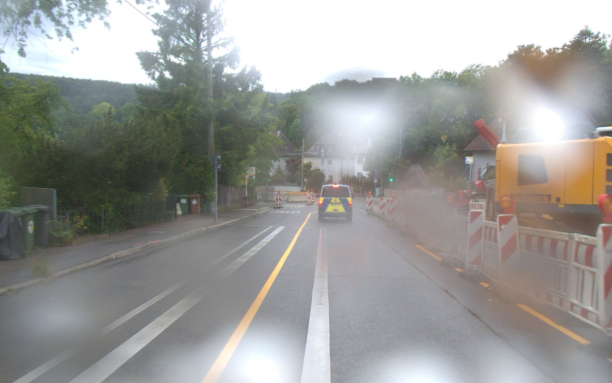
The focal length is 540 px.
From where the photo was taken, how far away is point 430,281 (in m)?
10.1

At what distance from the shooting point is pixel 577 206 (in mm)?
10779

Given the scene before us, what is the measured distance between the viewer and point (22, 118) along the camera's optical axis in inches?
1281

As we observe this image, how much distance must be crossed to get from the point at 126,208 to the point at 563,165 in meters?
14.8

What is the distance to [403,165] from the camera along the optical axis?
79.3m

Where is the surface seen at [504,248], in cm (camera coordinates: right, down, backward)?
(308, 83, -838)

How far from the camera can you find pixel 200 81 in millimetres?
32517

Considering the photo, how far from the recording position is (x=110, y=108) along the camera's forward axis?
17.8m

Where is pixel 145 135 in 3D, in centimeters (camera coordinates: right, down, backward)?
(-629, -208, -2128)

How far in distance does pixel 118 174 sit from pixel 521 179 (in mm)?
13864

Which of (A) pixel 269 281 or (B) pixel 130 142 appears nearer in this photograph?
(A) pixel 269 281

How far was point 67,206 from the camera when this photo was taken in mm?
19842

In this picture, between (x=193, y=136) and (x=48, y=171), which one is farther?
(x=193, y=136)

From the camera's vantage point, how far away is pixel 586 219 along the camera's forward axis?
1157cm

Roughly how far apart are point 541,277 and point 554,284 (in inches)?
19.1

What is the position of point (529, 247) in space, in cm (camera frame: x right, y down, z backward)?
(348, 83, -839)

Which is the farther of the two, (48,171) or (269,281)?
(48,171)

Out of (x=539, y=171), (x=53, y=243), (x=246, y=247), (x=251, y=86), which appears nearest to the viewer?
(x=539, y=171)

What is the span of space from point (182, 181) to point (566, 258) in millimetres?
26345

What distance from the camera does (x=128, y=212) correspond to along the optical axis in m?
20.0

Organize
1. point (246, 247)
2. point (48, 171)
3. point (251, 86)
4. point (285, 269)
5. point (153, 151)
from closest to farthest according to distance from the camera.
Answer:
point (285, 269) → point (246, 247) → point (48, 171) → point (153, 151) → point (251, 86)

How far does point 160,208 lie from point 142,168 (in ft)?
15.7

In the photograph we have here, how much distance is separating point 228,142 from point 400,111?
47.2 m
